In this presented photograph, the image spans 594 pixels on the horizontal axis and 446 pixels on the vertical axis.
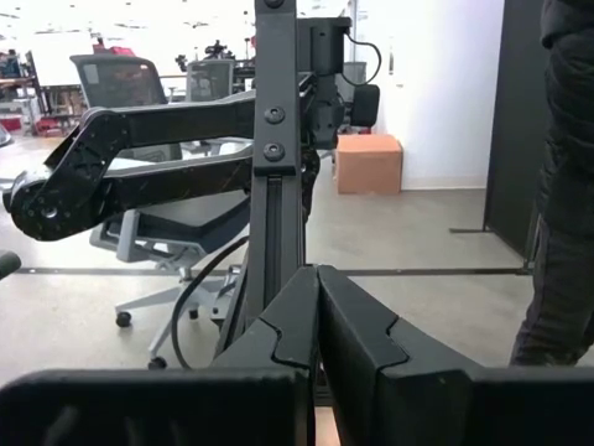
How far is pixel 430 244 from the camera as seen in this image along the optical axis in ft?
7.790

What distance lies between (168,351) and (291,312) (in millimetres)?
1622

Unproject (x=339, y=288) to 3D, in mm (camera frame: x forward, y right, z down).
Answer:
(88, 9, 14)

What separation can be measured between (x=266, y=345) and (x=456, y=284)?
2080 millimetres

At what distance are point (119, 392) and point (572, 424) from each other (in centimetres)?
3.9

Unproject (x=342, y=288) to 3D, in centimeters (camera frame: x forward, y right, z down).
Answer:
(8.8, 1.0, 1.4)

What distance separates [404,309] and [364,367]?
1.820 m

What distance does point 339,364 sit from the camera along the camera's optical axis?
8.1 centimetres

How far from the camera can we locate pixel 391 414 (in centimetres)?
5.5

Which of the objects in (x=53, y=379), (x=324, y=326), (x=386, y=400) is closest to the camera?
(x=53, y=379)

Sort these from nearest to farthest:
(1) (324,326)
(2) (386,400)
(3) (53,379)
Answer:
(3) (53,379) → (2) (386,400) → (1) (324,326)

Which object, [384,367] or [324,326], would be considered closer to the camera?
[384,367]

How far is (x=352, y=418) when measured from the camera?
0.074 metres

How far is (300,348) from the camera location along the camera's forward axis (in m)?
0.064

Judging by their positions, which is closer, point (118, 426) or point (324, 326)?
point (118, 426)

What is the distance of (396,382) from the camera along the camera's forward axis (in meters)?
0.054

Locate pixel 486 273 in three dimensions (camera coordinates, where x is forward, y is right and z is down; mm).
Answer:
(2043, 960, 254)

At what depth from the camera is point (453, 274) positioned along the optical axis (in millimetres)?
2061

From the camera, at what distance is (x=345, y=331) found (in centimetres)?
7.5

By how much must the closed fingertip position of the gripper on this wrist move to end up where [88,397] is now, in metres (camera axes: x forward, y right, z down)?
(-0.076, -0.026, -0.004)

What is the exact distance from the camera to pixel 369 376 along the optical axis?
0.208 ft

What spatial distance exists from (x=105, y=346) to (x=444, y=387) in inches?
68.41

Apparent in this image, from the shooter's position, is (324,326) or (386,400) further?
(324,326)

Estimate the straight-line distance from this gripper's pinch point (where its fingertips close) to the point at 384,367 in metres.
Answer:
0.051

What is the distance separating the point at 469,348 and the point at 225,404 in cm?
170.4
